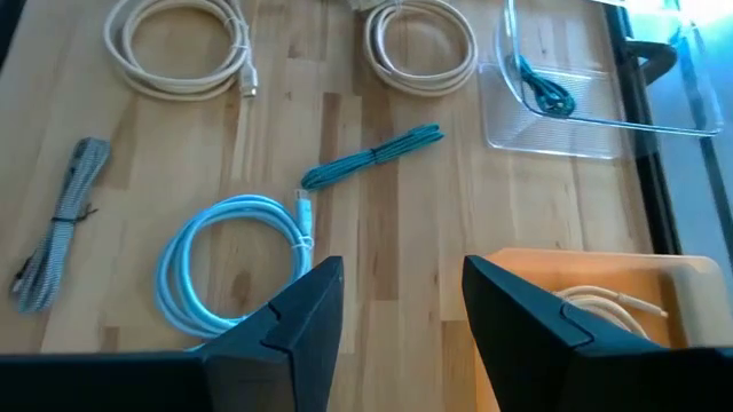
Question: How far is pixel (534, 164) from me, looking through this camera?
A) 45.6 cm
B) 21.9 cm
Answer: A

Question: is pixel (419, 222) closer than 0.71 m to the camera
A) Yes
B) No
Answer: A

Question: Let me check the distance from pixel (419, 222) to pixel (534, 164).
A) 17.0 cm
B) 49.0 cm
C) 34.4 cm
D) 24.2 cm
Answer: A

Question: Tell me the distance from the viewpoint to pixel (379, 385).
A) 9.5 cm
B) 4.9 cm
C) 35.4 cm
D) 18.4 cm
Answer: C

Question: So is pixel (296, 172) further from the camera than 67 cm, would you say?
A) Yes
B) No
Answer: B

